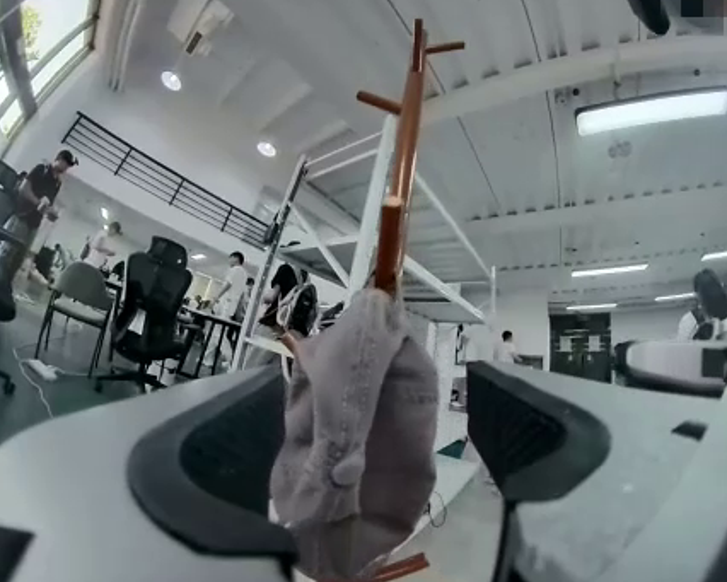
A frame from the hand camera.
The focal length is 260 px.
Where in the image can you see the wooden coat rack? <408, 152>
